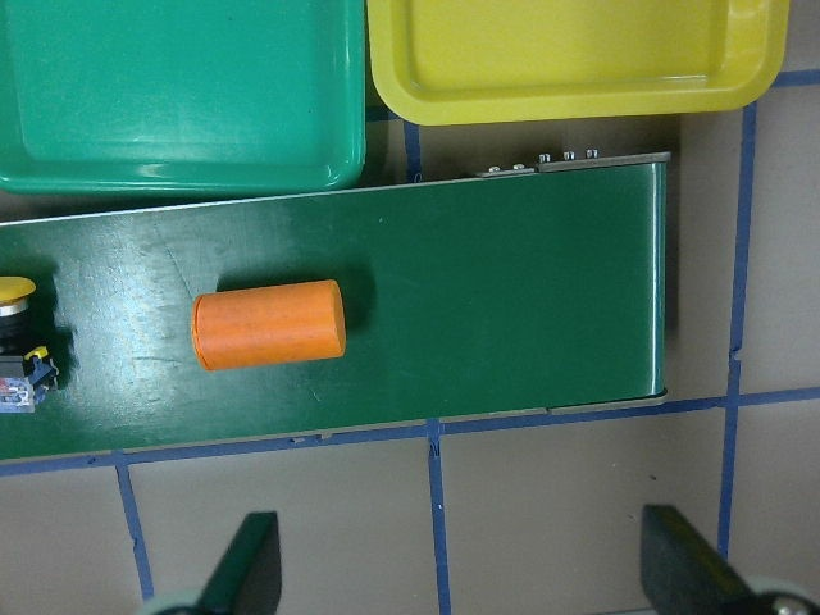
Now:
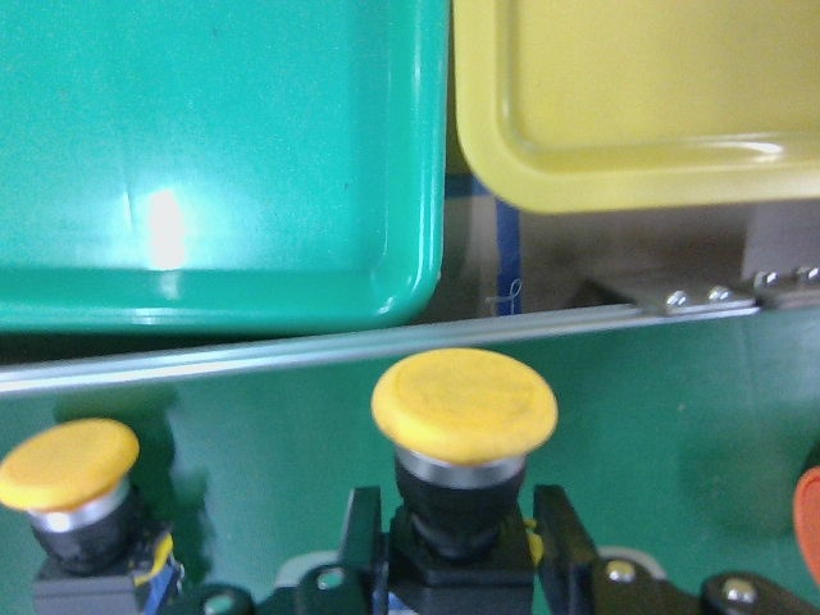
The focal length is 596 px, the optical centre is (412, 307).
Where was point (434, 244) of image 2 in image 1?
[360, 144]
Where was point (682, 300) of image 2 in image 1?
[494, 170]
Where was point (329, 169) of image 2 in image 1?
[299, 102]
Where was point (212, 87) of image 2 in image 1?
[227, 51]
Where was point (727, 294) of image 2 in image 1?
[523, 166]
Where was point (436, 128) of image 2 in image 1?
[359, 74]
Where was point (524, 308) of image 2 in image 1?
hidden
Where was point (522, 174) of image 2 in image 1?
[410, 102]
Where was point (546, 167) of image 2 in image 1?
[426, 98]
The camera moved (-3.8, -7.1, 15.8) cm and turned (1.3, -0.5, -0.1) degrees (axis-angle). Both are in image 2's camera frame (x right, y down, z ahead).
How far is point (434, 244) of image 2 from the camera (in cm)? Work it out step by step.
Match in image 1: (360, 144)
Lens distortion: small
With the camera's turn undone = (360, 144) rotated by (-1.3, 0.5, 0.1) degrees = (366, 158)
Shift in y = 158 − 244 = -86 px
Pixels from centre = 158 − 307 = -149 px
Depth = (focal length × move down − pixels from centre × move ahead) / shift = (596 × (-7.1) − (-149) × 15.8) / (-86) = (-4231.6 − (-2354.2)) / (-86) = -1877.4 / (-86) = 21.8 cm
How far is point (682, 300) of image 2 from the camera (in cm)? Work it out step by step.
Match in image 1: (494, 170)
Lens distortion: small
With the camera's turn undone = (494, 170) rotated by (-1.3, 0.5, 0.1) degrees = (499, 184)
Shift in x = 499 − 682 = -183 px
Pixels from centre = 499 − 412 = 87 px
Depth = (focal length × move right − pixels from centre × move ahead) / shift = (596 × (-3.8) − 87 × 15.8) / (-183) = (-2264.8 − 1374.6) / (-183) = -3639.4 / (-183) = 19.9 cm
